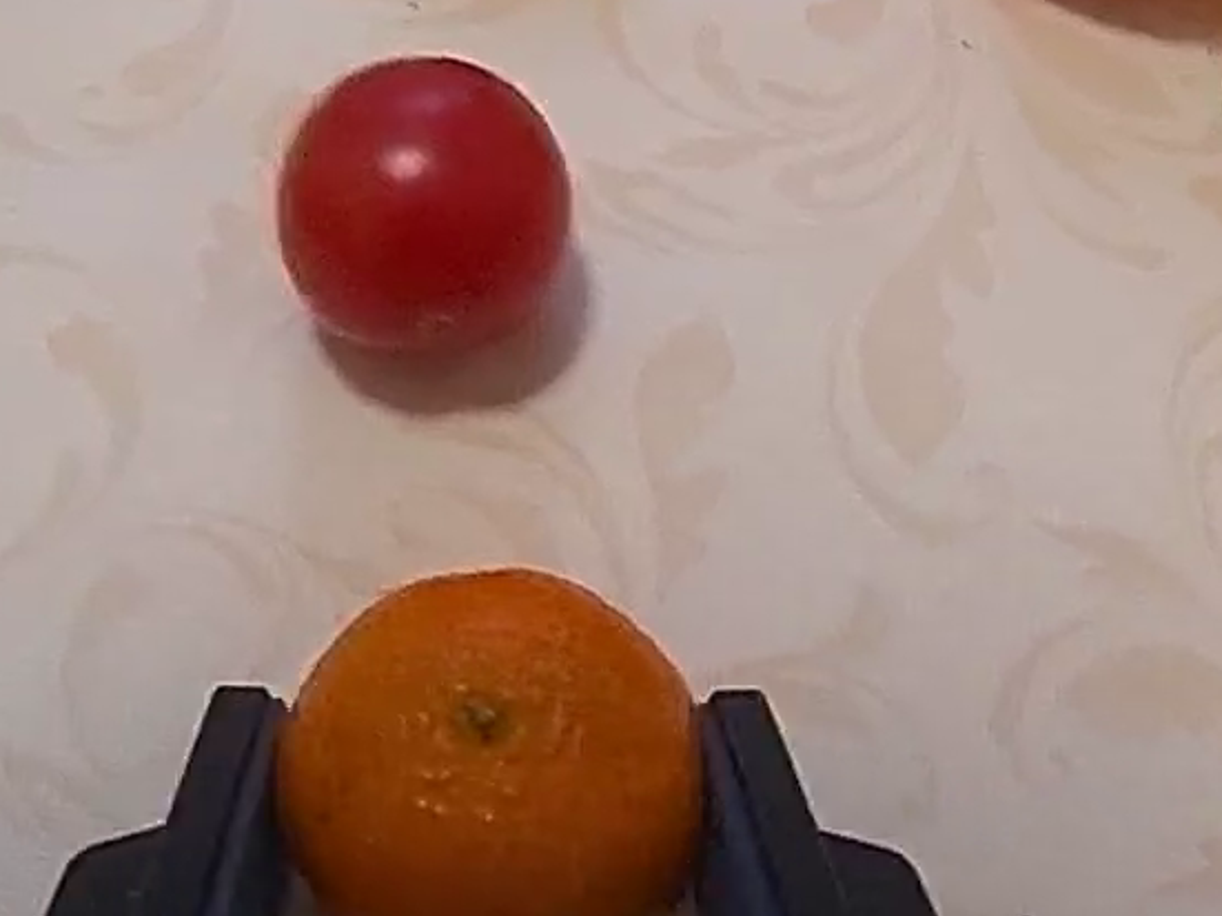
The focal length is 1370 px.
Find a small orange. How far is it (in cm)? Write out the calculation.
Position in the image: (495, 741)
Edges: (320, 897), (662, 652)
Size in pixels = sqrt((662 - 320)^2 + (897 - 652)^2) = 421 px
Physical size: about 3.4 cm
Depth = focal length * physical size / size in pixels = 1370 * 3.4 / 421 = 11.1 cm
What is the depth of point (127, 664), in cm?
13.2
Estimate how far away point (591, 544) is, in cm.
13.9
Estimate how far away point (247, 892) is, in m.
0.097
